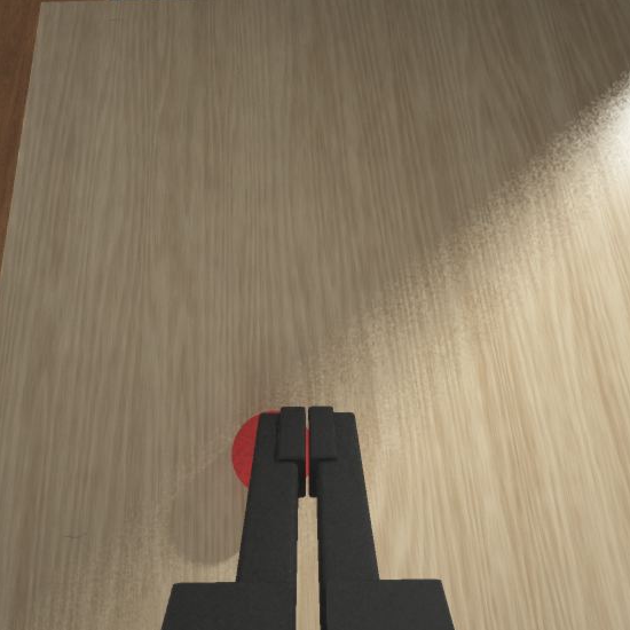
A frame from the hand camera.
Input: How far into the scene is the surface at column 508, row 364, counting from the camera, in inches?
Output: 10.9 in.
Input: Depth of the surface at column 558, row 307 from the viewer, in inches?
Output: 11.4 in.
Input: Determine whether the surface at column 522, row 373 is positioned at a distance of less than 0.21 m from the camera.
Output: No.
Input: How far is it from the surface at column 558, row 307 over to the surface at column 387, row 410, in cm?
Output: 12.2 cm.
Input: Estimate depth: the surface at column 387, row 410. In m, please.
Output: 0.267 m.
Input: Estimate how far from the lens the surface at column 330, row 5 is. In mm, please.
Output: 366 mm.
